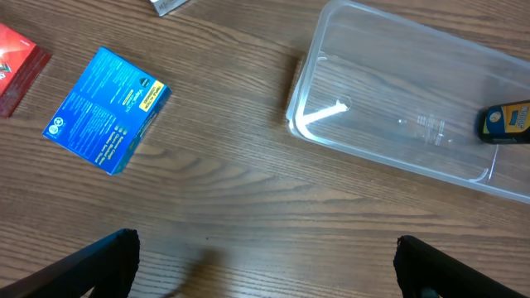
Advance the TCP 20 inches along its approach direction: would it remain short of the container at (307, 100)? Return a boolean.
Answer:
false
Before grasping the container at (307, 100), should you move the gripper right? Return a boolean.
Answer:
true
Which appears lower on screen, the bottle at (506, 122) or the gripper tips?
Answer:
the gripper tips
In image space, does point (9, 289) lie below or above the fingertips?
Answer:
below
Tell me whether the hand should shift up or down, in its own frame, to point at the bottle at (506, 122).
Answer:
down
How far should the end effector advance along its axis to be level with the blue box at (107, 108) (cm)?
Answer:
19.9 centimetres
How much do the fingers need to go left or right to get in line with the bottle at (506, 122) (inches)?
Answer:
right: 11.6 inches
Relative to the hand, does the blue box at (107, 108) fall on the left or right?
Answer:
left
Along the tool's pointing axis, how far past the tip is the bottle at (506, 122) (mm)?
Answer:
237 millimetres
